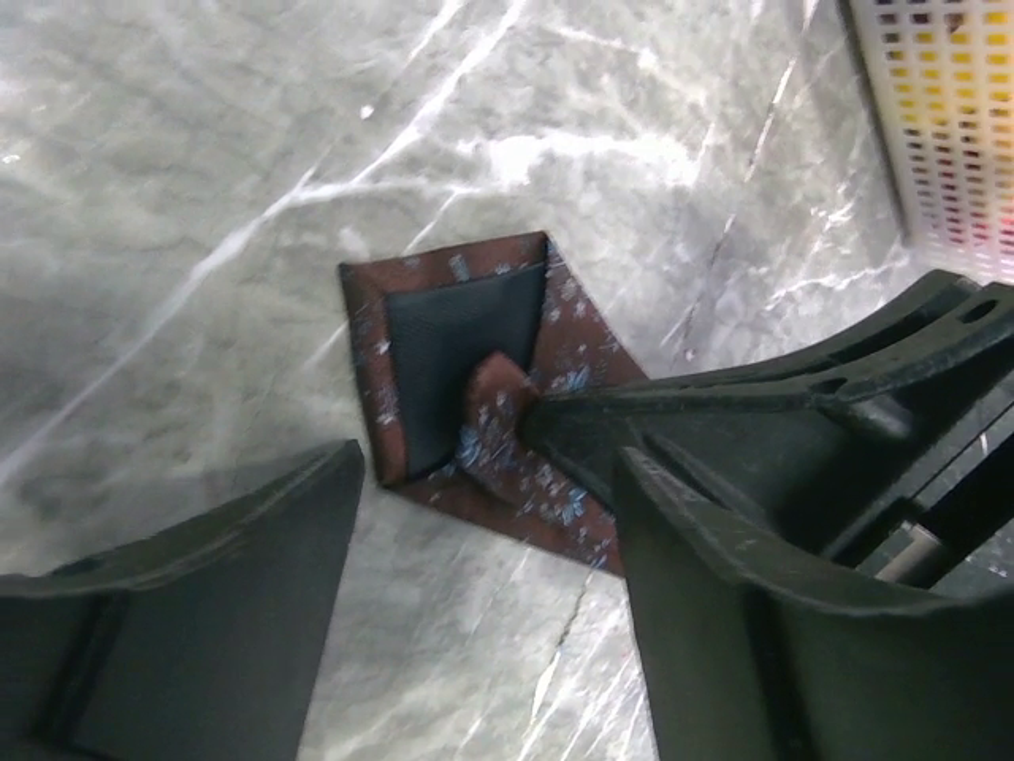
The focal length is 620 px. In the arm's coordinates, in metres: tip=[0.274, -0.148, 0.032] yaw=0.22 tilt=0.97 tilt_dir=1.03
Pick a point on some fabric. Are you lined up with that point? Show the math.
Fabric: at (495, 484)
Spot straight below the gripper: (428, 438)
Offset right in the picture ≈ 0.023 m
Offset up in the picture ≈ -0.018 m
Picture right, in the arm's axes = (cos(yaw), sin(yaw)) = (cos(0.22), sin(0.22)) = (0.976, 0.218)
Picture up, in the arm's axes = (-sin(yaw), cos(yaw)) = (-0.218, 0.976)
Move = offset right × picture right + offset up × picture up = 0.023 × (0.976, 0.218) + (-0.018) × (-0.218, 0.976) = (0.026, -0.013) m
Goal = tip + move = (0.274, -0.148) + (0.026, -0.013) = (0.300, -0.161) m
Distance to move = √(0.026² + (-0.013)²) = 0.029 m
Lined up (within 0.02 m)? 0.029 ≥ 0.02, so no
